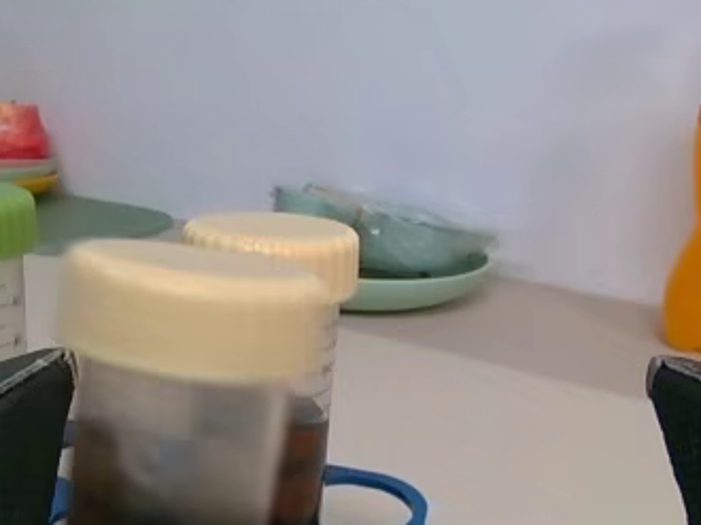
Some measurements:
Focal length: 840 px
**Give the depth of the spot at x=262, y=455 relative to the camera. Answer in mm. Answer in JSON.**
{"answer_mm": 110}

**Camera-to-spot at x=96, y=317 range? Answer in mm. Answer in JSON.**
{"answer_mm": 102}

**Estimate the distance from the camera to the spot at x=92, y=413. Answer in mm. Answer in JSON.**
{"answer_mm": 105}

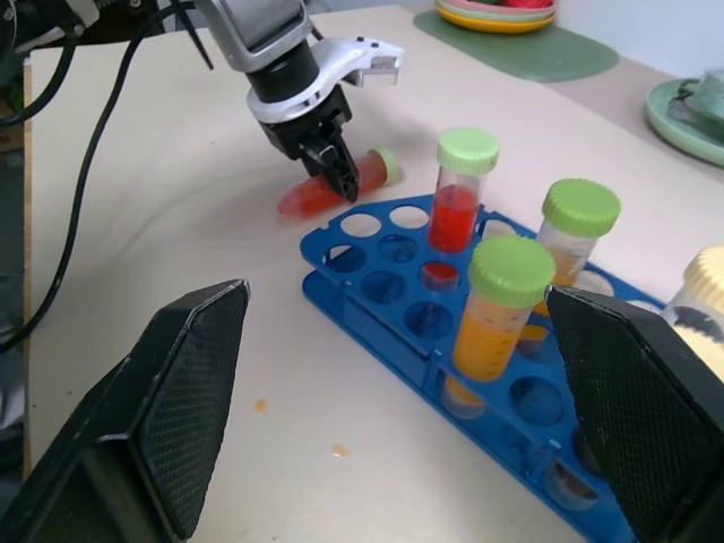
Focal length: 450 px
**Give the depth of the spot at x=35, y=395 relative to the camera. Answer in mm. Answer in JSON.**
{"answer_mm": 267}

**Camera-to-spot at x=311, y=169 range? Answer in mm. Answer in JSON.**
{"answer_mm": 363}

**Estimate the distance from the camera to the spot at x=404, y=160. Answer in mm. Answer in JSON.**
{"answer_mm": 445}

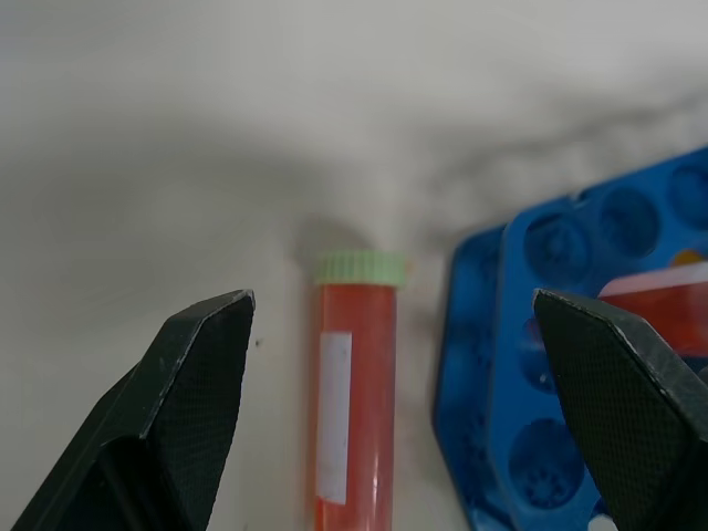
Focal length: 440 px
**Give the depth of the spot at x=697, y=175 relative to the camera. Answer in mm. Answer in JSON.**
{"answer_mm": 186}

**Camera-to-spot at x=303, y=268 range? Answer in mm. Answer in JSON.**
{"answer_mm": 177}

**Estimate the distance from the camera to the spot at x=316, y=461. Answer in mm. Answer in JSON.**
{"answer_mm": 159}

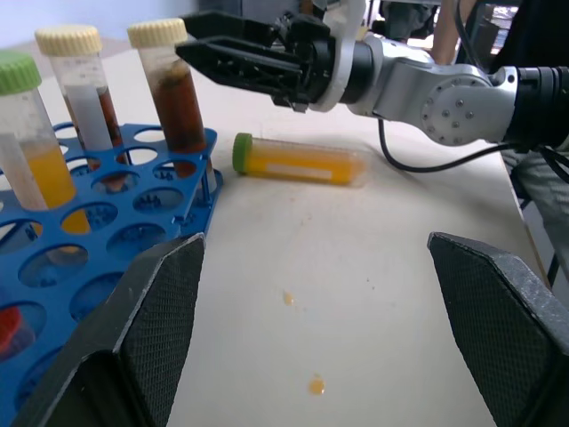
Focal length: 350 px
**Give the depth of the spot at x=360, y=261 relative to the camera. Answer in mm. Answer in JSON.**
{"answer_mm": 226}

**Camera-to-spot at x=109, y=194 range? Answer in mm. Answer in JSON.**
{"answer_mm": 220}

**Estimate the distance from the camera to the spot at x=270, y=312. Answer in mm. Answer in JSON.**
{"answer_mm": 191}

